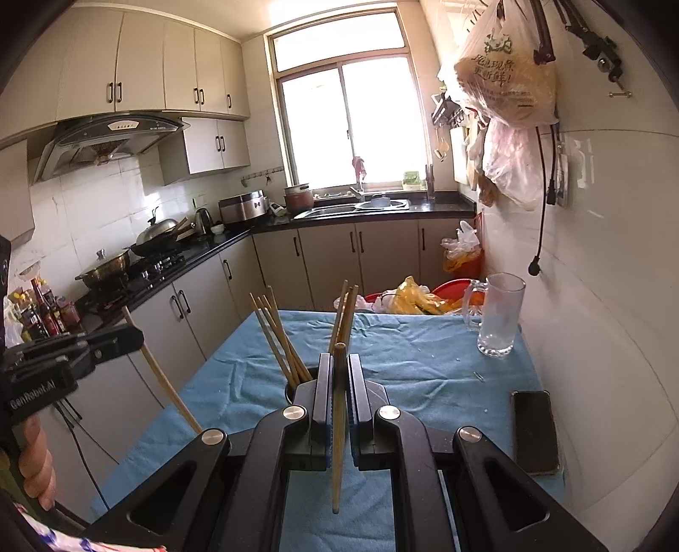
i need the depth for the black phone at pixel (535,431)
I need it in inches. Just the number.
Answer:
10.4
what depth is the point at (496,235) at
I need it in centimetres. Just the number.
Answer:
92.0
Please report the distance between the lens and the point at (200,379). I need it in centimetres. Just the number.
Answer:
49.7
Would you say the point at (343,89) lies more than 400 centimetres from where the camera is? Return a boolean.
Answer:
false
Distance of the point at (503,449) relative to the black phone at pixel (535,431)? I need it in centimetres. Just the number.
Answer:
6.0
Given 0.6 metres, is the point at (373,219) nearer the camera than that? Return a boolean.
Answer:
false
